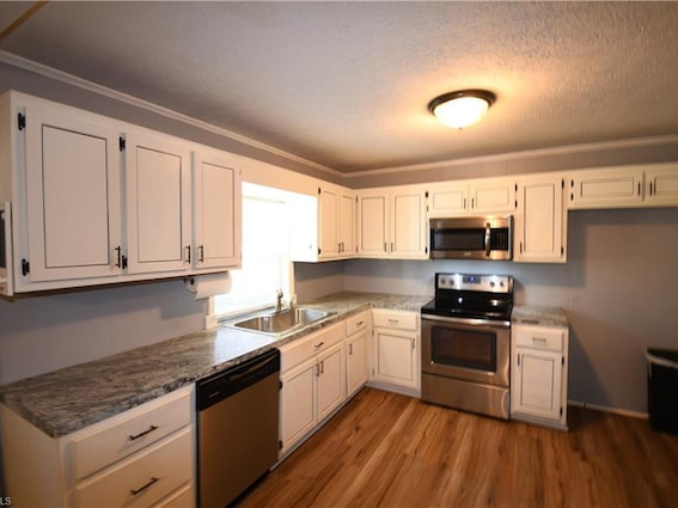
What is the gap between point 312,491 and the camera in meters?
2.14

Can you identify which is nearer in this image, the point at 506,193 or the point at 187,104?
the point at 187,104

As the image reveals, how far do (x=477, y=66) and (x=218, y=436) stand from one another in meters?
2.41

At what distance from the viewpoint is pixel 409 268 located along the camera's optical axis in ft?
13.0

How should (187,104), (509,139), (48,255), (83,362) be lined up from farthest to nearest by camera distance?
(509,139)
(187,104)
(83,362)
(48,255)

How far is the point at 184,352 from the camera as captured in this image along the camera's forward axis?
6.71ft

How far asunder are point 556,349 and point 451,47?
2.45 meters

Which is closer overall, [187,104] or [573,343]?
[187,104]

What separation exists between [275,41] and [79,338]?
183cm

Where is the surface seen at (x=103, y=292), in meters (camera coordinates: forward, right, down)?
(1.93, -1.34, 0.22)

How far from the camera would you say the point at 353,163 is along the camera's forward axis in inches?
149

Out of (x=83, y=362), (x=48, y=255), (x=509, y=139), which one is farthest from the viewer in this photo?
(x=509, y=139)

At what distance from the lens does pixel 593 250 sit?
10.1 feet

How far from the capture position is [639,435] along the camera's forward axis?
8.83ft

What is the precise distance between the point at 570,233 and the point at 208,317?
10.8ft

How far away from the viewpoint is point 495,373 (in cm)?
293

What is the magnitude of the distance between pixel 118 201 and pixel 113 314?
72cm

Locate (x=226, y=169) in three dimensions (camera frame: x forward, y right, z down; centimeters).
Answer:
(223, -74, -56)

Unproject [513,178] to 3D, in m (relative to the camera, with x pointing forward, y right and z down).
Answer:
(3.07, 1.62, -0.70)

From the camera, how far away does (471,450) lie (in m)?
2.54

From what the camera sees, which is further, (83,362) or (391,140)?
(391,140)

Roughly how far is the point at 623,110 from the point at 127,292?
3.45 meters

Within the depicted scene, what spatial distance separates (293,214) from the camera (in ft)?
11.0
